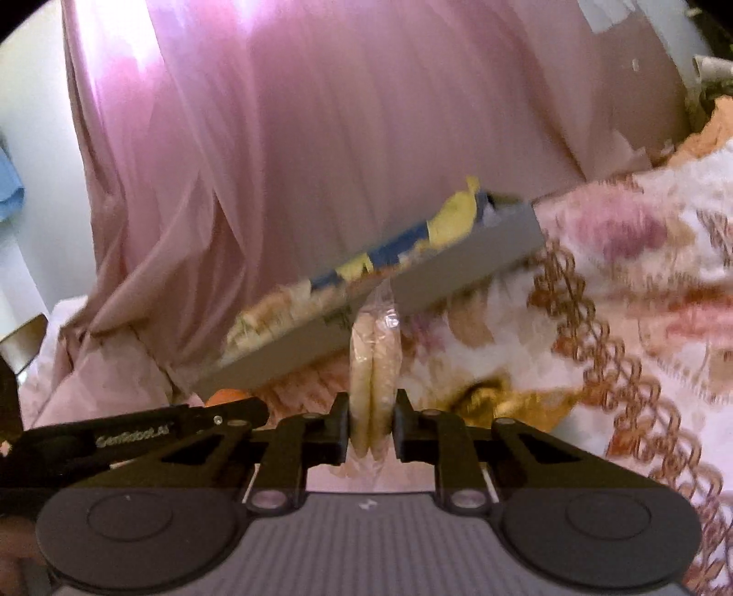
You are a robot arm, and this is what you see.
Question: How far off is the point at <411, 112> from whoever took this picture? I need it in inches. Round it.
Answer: The distance from the camera to the point at <411, 112> is 18 in.

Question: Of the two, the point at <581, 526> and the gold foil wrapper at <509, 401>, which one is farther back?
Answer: Between the point at <581, 526> and the gold foil wrapper at <509, 401>, the one lying at greater depth is the gold foil wrapper at <509, 401>.

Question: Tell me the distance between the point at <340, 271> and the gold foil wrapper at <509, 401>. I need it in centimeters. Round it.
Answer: A straight line from the point at <340, 271> to the gold foil wrapper at <509, 401> would be 36 cm long.

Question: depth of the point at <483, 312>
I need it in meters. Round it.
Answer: The range from the camera to the point at <483, 312> is 0.26 m.

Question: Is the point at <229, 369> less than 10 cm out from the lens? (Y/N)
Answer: N.

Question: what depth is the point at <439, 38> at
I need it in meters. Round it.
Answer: The point at <439, 38> sits 0.40 m from the camera.

